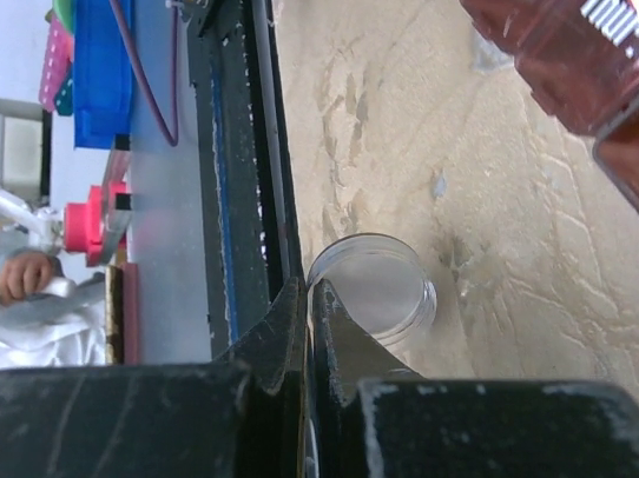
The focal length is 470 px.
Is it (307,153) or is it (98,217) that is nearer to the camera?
(307,153)

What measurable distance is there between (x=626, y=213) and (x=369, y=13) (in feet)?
0.455

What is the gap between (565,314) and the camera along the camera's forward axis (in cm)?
12.1

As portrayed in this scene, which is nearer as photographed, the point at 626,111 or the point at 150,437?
the point at 150,437

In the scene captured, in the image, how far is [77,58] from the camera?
0.696 metres

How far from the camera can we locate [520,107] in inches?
5.24

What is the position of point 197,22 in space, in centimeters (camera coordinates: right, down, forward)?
(-10.7, -18.9, 39.9)

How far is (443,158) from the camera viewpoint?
0.525 ft

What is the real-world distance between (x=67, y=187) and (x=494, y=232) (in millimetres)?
2332

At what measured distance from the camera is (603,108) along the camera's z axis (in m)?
0.091

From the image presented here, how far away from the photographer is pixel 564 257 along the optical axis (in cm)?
12.2

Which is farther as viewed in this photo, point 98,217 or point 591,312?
point 98,217

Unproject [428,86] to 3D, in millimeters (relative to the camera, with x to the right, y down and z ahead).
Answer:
(39, -55, 167)

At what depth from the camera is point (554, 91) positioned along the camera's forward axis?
3.91 inches

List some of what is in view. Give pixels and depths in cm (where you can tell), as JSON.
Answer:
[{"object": "dark red pill strip", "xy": [542, 14], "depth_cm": 10.1}, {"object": "clear lid", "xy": [382, 286]}]

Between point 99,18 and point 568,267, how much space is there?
814 mm

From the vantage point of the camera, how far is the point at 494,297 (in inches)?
5.55

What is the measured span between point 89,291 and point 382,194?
0.947 meters
